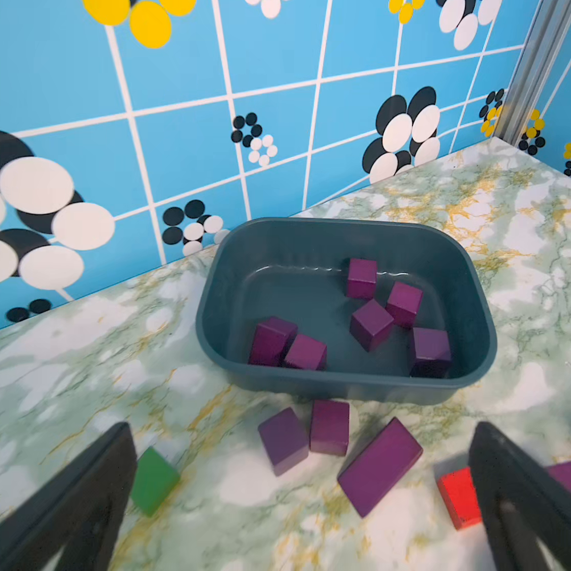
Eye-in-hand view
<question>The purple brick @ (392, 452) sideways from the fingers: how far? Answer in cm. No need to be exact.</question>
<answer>7 cm to the right</answer>
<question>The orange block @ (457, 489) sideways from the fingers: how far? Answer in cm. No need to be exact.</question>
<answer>12 cm to the right</answer>
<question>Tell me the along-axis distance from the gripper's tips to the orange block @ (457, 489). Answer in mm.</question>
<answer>83 mm</answer>
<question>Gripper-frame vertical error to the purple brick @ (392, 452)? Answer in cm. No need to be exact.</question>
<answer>16 cm down</answer>
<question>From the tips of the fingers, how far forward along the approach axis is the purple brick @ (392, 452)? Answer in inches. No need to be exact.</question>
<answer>4 in</answer>
